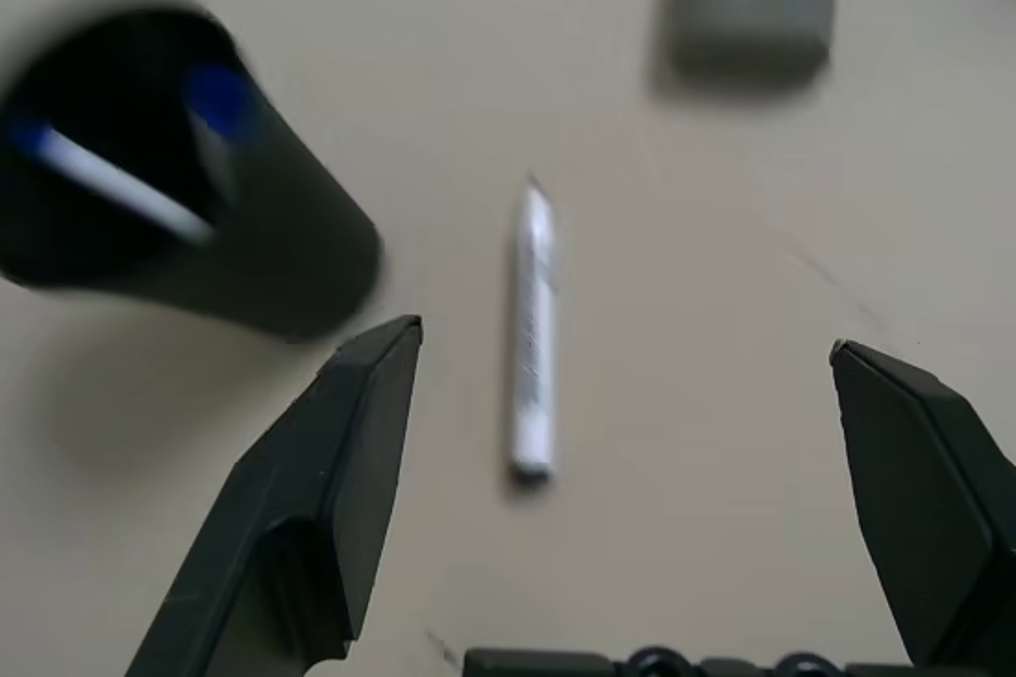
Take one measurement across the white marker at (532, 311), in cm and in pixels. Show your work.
Real size ≈ 12.0 cm
Opposite edges: (532, 180), (532, 480)
Size in pixels = 480 - 180 = 300 px
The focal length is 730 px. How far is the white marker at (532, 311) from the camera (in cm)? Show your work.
Depth = focal length · real size / size in pixels = 730 · 12.0 / 300 = 29.2 cm
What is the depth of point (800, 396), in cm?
26.5
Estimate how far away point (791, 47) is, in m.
0.277
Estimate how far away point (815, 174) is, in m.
0.286
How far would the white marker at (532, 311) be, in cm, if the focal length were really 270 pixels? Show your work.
Depth = focal length · real size / size in pixels = 270 · 12.0 / 300 = 10.8 cm
